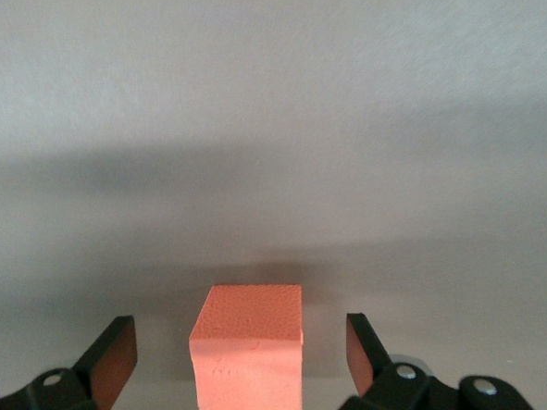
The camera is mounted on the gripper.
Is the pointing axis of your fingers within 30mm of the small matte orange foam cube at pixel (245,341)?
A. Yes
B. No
A
